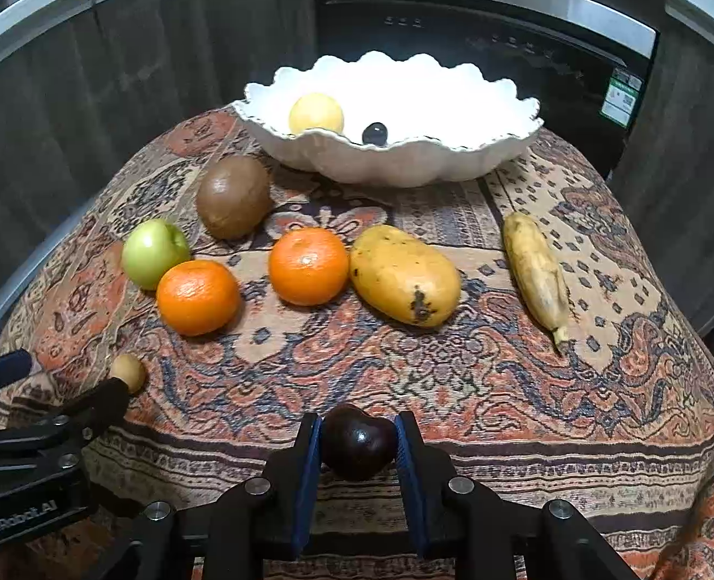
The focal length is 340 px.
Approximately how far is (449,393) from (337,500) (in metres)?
0.074

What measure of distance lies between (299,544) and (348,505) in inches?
3.06

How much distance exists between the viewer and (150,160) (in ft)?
1.149

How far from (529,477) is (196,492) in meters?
0.157

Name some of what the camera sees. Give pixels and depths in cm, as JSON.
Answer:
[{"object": "yellow fruit", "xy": [316, 113], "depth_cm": 27.2}, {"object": "dark cherry", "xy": [357, 442], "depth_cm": 9.8}, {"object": "banana", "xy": [536, 272], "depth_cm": 17.9}, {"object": "white scalloped bowl", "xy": [407, 163], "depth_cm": 20.7}, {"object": "patterned cloth", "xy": [462, 373], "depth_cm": 16.2}, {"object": "green apple", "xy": [154, 253], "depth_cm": 18.4}]

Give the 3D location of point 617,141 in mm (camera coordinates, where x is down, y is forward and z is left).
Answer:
(-238, 355, -382)

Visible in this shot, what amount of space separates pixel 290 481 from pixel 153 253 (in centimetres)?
17.3

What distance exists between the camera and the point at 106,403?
4.29 inches

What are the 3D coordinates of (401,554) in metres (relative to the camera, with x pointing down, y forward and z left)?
(0.108, 0.107, -0.019)

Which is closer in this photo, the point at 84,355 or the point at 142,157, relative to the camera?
the point at 84,355

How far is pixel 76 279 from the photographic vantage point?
221 mm

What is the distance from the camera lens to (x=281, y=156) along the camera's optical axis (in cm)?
24.5

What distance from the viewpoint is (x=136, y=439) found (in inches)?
5.46

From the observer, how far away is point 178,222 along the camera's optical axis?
0.837 ft

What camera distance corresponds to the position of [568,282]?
201mm

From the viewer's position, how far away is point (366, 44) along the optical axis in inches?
20.21

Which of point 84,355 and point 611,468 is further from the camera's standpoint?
point 84,355

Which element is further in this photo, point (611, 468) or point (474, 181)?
point (474, 181)
